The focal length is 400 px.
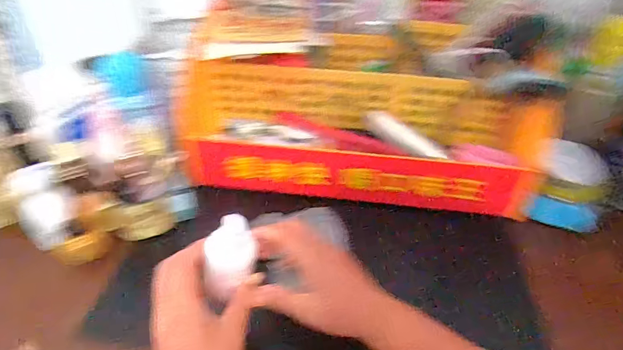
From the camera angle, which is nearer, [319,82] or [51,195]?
[51,195]

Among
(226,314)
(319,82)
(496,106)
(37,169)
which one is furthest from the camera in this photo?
(319,82)

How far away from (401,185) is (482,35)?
236 millimetres

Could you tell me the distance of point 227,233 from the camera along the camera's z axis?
1.172 ft

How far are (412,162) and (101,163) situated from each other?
0.434 meters

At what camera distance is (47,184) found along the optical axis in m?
0.514

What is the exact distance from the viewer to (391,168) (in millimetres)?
582

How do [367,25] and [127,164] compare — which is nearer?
[127,164]

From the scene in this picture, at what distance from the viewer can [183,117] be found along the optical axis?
0.592 meters

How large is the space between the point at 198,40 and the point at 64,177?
257 mm

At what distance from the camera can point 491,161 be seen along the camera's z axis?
59.1 centimetres

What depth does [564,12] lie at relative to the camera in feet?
2.269

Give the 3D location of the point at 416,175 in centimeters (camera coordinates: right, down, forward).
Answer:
(15.0, 0.0, 57.9)

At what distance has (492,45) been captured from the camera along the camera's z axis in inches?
22.11

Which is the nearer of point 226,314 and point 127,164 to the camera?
point 226,314

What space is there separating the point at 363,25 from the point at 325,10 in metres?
0.063

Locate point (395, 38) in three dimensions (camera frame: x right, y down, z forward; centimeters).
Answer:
(12.8, -20.7, 62.2)

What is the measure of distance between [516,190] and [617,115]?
0.580ft

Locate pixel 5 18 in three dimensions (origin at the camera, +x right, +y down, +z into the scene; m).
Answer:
(-0.637, -0.325, 0.851)

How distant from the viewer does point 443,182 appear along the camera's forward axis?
22.79 inches

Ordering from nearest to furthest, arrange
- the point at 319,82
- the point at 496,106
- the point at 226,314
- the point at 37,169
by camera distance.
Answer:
the point at 226,314 → the point at 37,169 → the point at 496,106 → the point at 319,82

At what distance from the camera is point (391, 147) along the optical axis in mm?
633

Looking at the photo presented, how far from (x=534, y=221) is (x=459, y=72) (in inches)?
9.49
